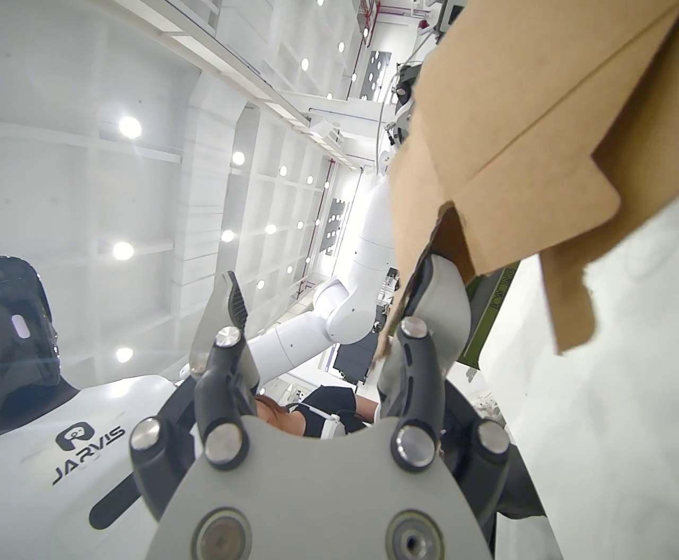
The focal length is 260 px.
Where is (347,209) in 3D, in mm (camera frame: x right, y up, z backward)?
(336, 1413, -6581)

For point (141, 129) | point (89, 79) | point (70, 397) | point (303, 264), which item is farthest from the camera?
point (303, 264)

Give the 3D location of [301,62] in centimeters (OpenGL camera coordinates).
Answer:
(-61.6, 378.6, -464.1)

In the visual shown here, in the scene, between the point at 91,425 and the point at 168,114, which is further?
the point at 168,114

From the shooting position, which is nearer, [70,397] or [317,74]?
[70,397]

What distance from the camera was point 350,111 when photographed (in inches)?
171.67

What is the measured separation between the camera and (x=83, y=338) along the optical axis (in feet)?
10.58

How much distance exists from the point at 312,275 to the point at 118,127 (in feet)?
16.20

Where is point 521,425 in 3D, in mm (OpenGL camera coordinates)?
(293, -252, -367)

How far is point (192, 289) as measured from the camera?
4.38 metres

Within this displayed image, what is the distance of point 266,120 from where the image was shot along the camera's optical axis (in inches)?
180.92

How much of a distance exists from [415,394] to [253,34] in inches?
206.25

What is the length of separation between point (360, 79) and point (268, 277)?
16.385 ft

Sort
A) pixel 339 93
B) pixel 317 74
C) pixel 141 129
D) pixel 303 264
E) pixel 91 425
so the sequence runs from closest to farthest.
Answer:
pixel 91 425 < pixel 141 129 < pixel 317 74 < pixel 339 93 < pixel 303 264

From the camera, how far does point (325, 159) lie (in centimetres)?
653.0

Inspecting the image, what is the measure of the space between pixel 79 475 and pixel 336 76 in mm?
6820

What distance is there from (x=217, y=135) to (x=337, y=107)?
2.09 metres

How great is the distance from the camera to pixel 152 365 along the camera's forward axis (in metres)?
4.19

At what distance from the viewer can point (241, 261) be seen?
5.10m

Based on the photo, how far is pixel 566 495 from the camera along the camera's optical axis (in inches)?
9.68

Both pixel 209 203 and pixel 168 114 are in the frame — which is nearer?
pixel 168 114

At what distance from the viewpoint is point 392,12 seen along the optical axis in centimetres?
520.0

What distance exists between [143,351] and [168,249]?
172.9 cm
